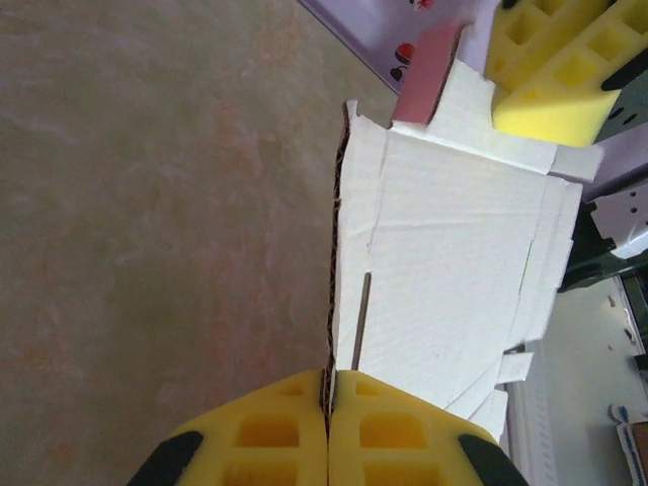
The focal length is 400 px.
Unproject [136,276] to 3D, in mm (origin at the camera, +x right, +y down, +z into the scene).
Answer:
(-119, 22, 251)

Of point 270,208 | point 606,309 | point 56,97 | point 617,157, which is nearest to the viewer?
point 56,97

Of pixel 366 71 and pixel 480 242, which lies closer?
pixel 480 242

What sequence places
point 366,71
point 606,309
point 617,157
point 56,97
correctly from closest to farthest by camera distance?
1. point 56,97
2. point 366,71
3. point 617,157
4. point 606,309

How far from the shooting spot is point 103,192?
0.26m

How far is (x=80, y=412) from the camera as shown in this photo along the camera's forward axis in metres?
0.20

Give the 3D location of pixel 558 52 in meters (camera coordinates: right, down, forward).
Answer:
(0.085, -0.069, 0.142)

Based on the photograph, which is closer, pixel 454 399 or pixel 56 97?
pixel 454 399

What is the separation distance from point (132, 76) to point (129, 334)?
0.677ft

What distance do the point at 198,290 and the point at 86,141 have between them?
0.13 metres

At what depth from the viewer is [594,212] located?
0.44 m

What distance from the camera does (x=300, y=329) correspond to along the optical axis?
313 mm

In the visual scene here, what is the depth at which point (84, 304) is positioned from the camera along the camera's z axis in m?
0.23

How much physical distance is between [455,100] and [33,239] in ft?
0.76

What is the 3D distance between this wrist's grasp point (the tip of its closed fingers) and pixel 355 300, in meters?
0.04

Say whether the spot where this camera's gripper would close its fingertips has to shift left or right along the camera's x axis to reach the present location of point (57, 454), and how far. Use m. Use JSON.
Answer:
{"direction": "left", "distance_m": 0.131}

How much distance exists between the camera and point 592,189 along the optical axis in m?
0.75

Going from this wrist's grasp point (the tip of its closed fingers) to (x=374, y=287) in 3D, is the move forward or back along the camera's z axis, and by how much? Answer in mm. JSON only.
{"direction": "forward", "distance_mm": 47}

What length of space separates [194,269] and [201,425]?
0.22 metres

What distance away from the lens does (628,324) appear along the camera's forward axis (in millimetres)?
866

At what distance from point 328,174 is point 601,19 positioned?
29.9 centimetres

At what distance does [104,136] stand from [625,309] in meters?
1.07

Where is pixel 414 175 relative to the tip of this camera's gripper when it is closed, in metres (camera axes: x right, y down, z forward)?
(0.032, -0.055, 0.052)

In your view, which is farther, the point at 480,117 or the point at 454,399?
the point at 454,399

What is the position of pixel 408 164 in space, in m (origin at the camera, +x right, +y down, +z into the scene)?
(0.031, -0.028, 0.144)

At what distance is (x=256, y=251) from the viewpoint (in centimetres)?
31.8

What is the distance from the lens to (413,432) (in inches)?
2.68
